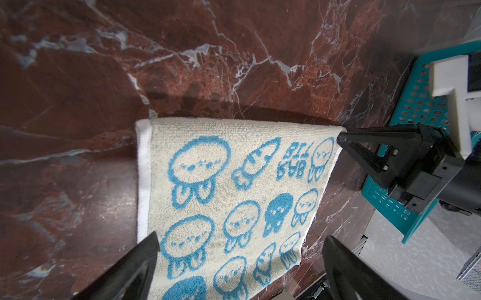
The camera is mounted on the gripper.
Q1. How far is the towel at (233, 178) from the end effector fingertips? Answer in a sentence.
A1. The Euclidean distance from the gripper fingertips to the towel at (233, 178) is 7.1 cm.

